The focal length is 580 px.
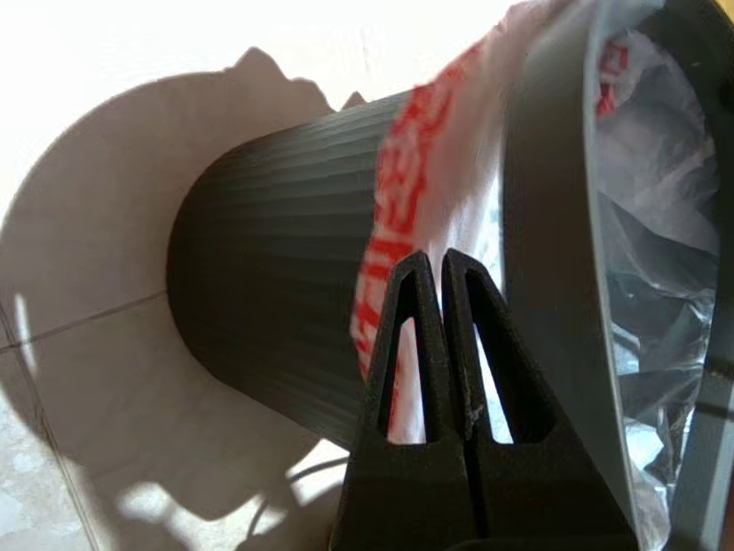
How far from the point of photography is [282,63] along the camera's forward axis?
427 mm

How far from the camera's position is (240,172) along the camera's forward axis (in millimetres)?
345

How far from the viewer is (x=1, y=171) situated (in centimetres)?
32.2

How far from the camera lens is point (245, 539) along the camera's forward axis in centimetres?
44.8

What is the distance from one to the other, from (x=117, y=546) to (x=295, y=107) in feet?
1.08

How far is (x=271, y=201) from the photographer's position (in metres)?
0.30

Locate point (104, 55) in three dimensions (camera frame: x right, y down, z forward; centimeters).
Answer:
(-15.5, -12.9, 34.9)

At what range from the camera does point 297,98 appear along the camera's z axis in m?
0.44

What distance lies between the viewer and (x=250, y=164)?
1.122 feet

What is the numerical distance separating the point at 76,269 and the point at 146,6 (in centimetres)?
16.6

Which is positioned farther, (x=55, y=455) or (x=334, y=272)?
(x=55, y=455)

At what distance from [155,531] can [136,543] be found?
14 millimetres

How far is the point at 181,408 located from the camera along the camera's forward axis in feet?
1.32

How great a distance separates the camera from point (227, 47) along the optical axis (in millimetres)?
398

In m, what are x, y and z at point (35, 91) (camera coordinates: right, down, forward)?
(-0.184, -0.102, 0.329)

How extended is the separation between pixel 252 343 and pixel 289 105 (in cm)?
20.6

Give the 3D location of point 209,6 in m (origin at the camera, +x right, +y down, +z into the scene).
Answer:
(-0.103, -0.176, 0.387)

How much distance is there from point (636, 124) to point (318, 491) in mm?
377

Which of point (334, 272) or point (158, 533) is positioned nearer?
point (334, 272)

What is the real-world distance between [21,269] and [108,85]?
0.12 m
